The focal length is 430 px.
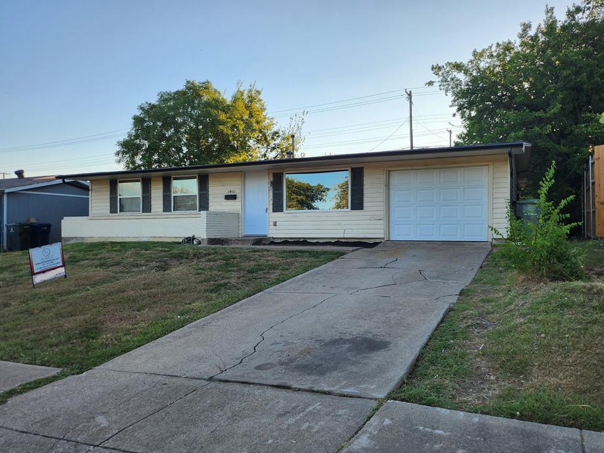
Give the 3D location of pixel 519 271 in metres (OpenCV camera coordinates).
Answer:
(3.00, 0.62, 5.81)

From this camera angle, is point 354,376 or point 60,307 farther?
point 60,307

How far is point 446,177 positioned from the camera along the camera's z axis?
38.7 feet

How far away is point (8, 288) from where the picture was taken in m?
9.03

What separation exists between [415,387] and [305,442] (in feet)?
3.49

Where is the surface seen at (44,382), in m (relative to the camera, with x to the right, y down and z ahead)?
(-2.51, 1.53, 4.23)

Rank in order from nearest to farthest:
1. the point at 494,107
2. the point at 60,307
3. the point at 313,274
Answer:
the point at 60,307
the point at 313,274
the point at 494,107

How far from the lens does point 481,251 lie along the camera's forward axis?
963 cm

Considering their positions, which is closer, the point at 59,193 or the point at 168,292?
the point at 168,292

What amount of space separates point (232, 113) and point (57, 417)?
2729cm

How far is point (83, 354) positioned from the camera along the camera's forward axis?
194 inches

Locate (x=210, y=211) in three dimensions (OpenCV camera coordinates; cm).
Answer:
(-295, -47, 1392)

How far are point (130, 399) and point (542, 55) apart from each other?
20.7 m

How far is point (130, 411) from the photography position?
3.32 metres

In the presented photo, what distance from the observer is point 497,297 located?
537 centimetres

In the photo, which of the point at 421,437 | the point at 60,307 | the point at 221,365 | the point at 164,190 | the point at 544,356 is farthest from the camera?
the point at 164,190

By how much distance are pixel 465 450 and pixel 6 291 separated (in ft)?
31.0

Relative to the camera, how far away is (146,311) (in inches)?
254

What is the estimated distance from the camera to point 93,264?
10.6 metres

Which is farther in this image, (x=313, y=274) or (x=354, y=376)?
(x=313, y=274)

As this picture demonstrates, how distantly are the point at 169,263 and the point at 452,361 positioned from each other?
782 centimetres

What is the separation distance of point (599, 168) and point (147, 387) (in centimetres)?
1204

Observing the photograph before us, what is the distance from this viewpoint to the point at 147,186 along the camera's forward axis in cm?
1606
